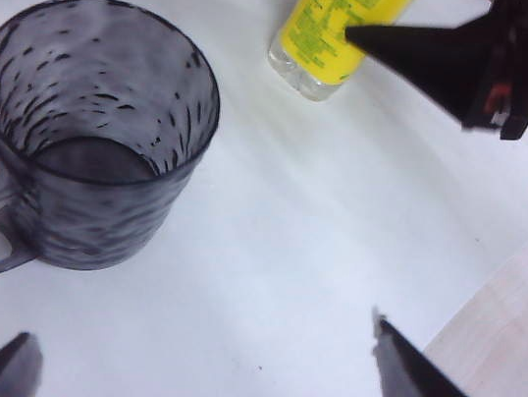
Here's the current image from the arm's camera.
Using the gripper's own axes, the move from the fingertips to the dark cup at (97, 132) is 7.2 cm to the left, 2.2 cm down and 15.1 cm forward.
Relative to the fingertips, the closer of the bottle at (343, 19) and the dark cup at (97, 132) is the dark cup.
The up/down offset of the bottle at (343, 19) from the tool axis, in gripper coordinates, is 2.6 cm up.
